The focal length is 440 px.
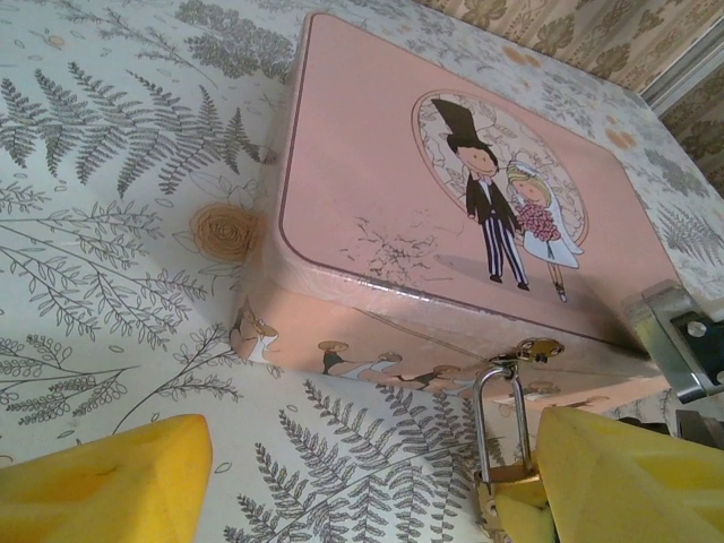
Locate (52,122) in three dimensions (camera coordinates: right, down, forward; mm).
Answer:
(-165, -79, 229)

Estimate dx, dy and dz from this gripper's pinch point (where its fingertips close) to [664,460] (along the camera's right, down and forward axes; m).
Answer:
(0.047, -0.003, -0.022)

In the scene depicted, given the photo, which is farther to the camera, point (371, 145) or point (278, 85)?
point (278, 85)

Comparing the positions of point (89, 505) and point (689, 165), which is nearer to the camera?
point (89, 505)

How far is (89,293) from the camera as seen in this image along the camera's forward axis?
19.2cm

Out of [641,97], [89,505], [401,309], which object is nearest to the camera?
[89,505]

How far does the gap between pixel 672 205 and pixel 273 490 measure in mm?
603

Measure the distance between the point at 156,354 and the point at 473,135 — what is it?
0.637ft

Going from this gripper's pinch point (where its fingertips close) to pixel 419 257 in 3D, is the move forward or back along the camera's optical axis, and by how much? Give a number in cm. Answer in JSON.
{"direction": "forward", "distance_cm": 7.7}

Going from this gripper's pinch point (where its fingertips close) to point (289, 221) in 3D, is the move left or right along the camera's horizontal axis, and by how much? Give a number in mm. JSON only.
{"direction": "left", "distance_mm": 28}

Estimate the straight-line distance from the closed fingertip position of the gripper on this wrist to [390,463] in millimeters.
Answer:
131

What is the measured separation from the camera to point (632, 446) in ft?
0.237

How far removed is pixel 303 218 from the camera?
0.510ft

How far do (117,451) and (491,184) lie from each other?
0.197 m

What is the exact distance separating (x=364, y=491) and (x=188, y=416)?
0.447 feet

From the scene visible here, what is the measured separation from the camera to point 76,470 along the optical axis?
7.2 centimetres

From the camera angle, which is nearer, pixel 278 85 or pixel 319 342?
pixel 319 342

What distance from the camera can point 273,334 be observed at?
183mm

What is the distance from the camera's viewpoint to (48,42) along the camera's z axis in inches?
10.08

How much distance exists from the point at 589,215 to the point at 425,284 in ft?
0.475

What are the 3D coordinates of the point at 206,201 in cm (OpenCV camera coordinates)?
(-8.9, -3.9, 24.6)

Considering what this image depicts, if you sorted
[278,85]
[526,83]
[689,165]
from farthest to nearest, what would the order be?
[689,165] > [526,83] > [278,85]

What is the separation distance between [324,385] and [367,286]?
0.085 meters

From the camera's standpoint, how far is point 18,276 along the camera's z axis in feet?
0.601

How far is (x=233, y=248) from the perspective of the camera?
9.34 inches

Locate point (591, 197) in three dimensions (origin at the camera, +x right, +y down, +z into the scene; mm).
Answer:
(137, -46, 267)

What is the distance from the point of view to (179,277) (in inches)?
8.45
